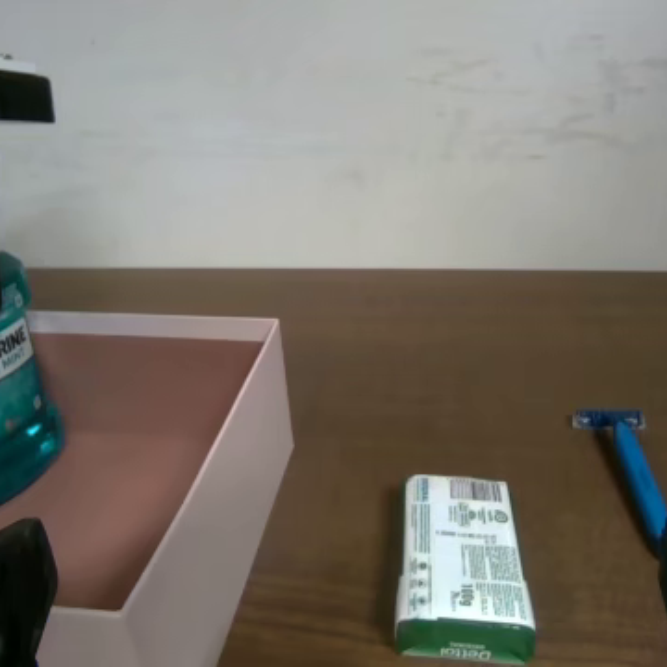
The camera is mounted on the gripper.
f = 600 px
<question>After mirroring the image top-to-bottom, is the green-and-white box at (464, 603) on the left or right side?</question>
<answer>right</answer>
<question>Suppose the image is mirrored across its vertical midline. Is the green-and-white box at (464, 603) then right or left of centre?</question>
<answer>left</answer>
